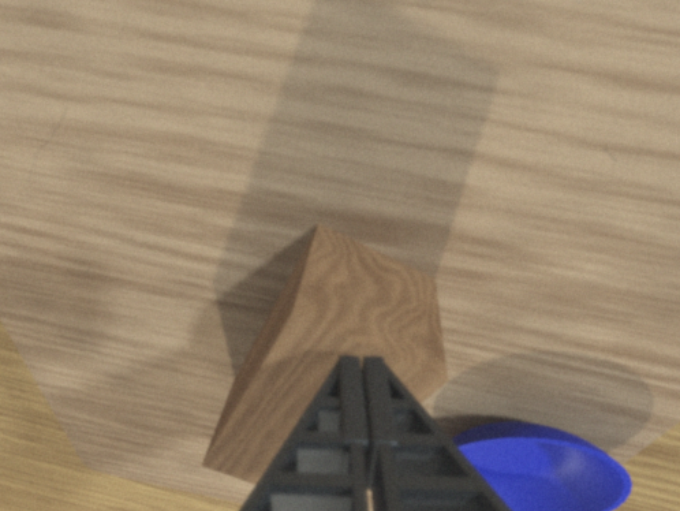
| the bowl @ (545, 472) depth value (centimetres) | 20.7 |
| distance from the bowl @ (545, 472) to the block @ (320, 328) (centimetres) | 17.9 |
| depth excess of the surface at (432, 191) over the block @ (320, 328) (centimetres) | 2.4 |
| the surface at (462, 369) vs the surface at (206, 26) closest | surface at (206, 26) |
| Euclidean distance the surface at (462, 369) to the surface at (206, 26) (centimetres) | 15.8 |
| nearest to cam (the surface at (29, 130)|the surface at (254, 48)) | surface at (254, 48) |
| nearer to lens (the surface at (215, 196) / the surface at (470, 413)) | surface at (215, 196) |
